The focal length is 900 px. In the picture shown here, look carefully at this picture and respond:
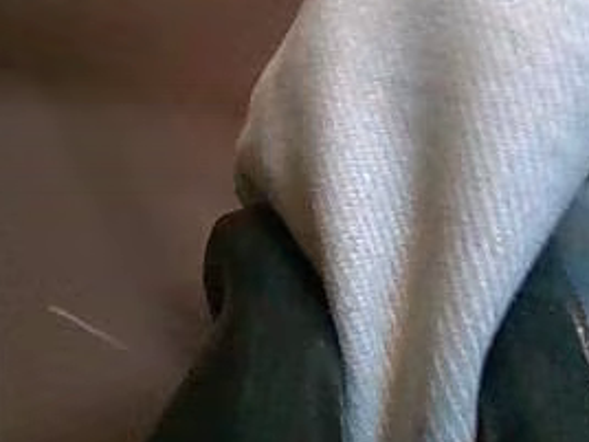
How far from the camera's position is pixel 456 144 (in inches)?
2.73

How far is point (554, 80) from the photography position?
0.069 m

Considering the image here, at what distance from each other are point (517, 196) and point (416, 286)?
0.034 feet

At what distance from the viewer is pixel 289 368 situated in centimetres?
6.6

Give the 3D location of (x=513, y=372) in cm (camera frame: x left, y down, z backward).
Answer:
(-1.6, 1.1, -6.5)

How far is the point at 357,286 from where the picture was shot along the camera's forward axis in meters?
0.070

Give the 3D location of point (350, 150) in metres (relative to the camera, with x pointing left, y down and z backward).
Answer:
(-0.005, -0.006, -0.074)

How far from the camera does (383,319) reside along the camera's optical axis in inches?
2.73

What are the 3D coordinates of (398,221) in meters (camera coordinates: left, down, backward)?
(-0.008, 0.000, -0.071)

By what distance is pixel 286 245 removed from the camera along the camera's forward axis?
0.078 meters

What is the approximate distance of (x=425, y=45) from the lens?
0.074 m

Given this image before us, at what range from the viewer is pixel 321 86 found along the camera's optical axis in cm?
7.8

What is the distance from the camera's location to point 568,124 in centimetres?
6.8

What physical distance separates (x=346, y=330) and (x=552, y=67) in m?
0.026
